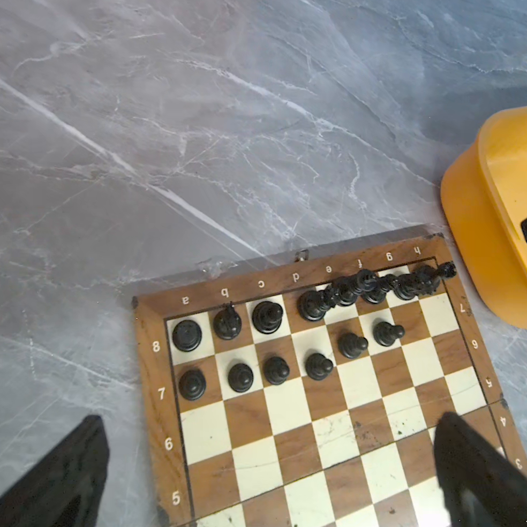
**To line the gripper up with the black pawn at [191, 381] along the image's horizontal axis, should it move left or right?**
Left.

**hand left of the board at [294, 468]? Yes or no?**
Yes.

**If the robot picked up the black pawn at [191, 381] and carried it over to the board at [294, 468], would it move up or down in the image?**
Down.

